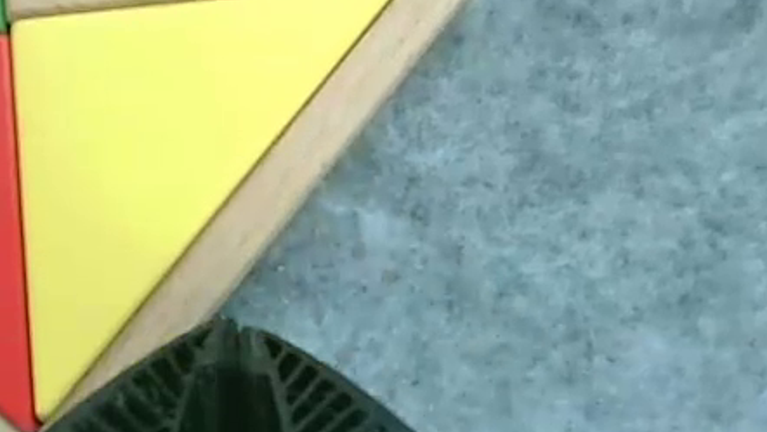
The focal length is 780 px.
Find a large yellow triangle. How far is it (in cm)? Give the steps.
Position in the image: (150, 106)
Edges: (12, 33), (220, 203)
Apparent span = √((220 - 12)² + (203 - 33)²) = 269 px
Actual span ≈ 4.7 cm
Depth = focal length · actual span / apparent span = 780 · 4.7 / 269 = 13.6 cm
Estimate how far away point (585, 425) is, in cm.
13.5
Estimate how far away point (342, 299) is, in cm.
13.8
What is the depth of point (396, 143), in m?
0.142
